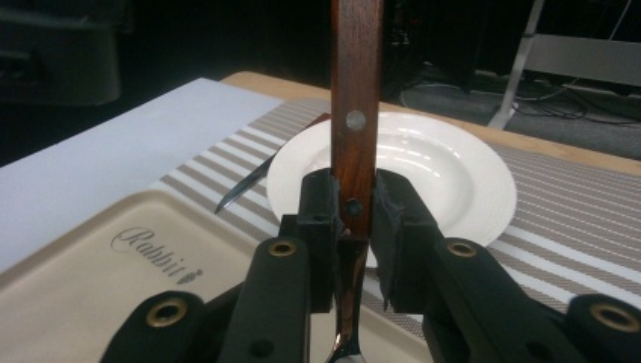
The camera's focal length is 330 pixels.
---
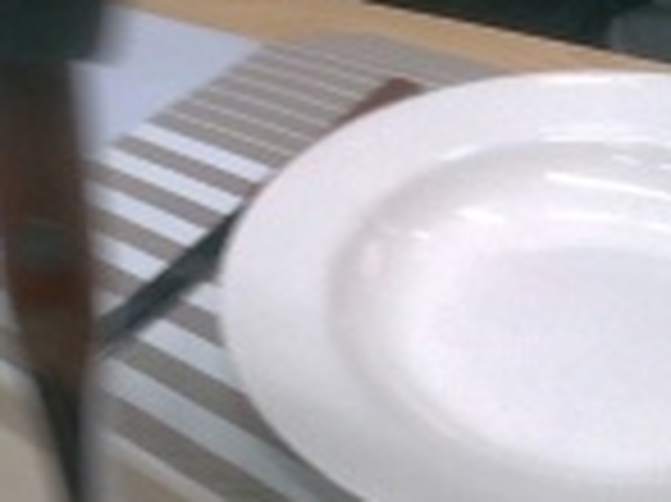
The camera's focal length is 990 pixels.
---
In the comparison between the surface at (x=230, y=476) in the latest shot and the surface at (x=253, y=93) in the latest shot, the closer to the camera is the surface at (x=230, y=476) in the latest shot.
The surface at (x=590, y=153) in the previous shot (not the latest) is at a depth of 15 inches.
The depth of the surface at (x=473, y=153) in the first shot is 12 inches.
